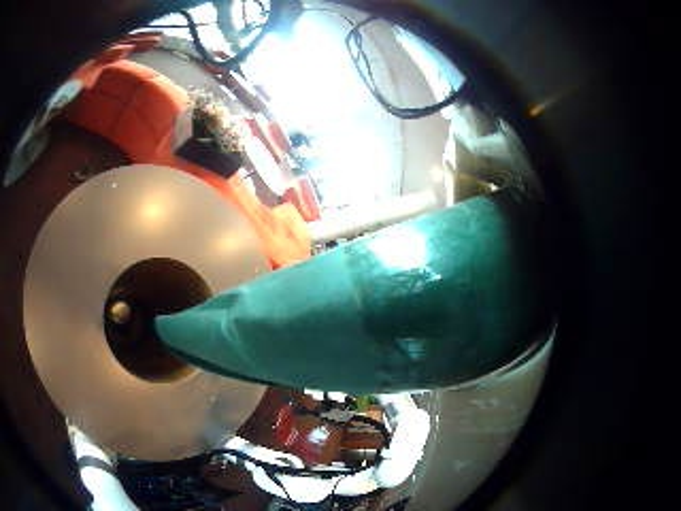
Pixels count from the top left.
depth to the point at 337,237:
3.08 m.
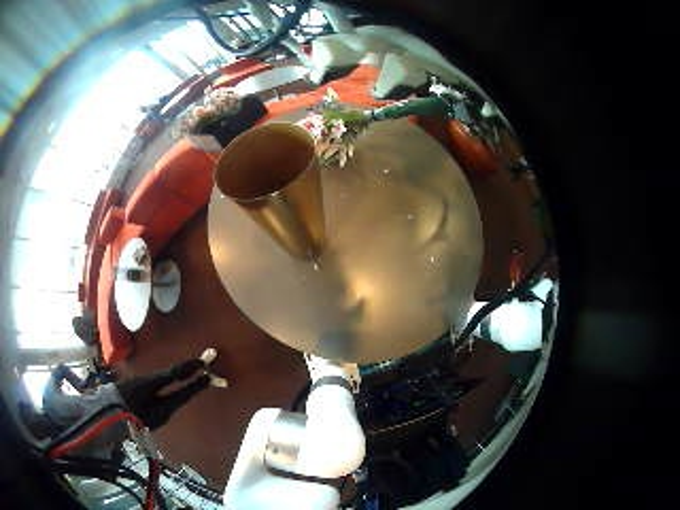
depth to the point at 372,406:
0.36 m.
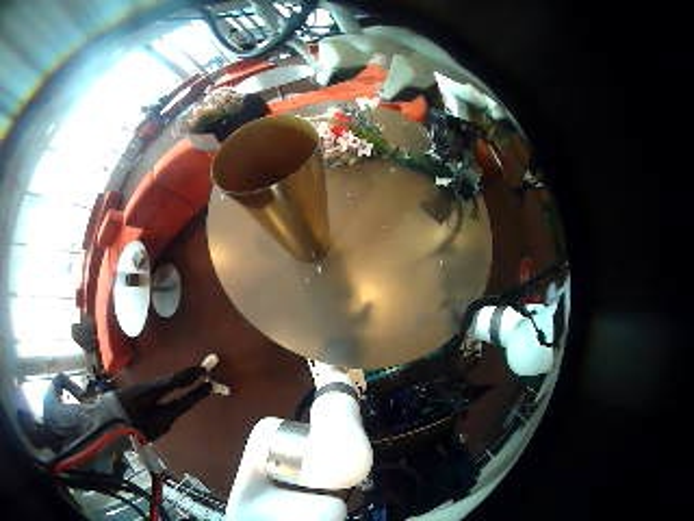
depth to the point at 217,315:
1.36 m.
